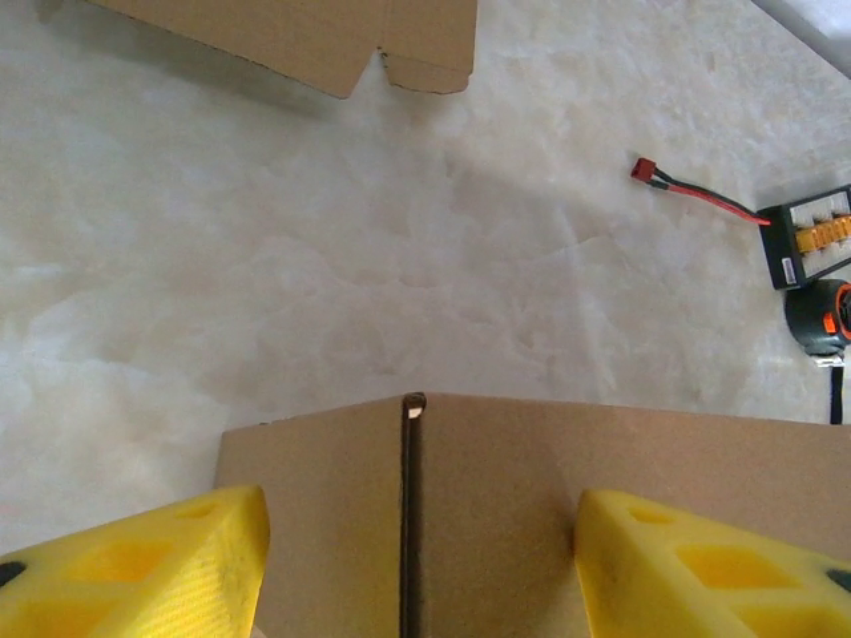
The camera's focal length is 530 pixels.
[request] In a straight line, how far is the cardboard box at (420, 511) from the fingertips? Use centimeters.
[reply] 1 centimeter.
